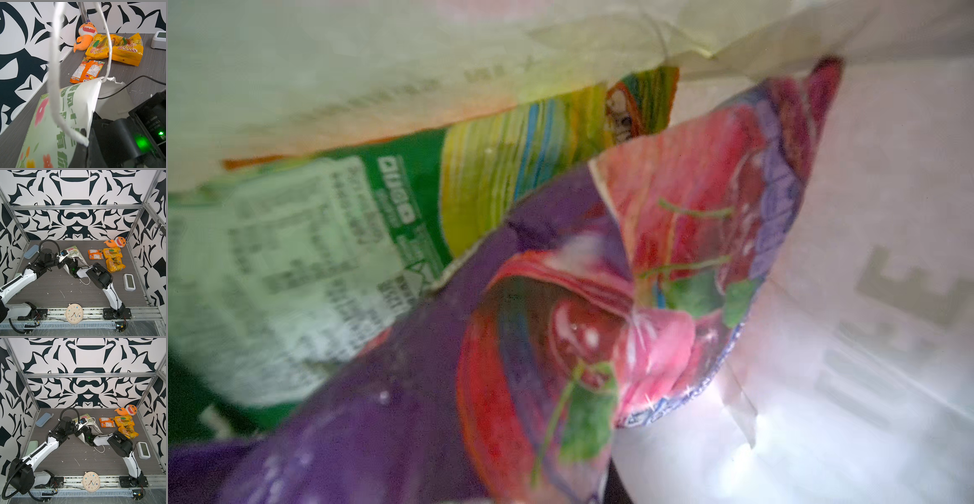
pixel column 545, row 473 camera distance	5.5 centimetres
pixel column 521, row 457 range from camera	5.0 centimetres
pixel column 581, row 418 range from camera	4.5 centimetres
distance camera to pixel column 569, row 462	5.5 centimetres
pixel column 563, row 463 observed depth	5.5 centimetres
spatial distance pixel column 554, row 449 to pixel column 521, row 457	0.7 centimetres
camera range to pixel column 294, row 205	6.2 centimetres
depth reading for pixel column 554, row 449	5.3 centimetres
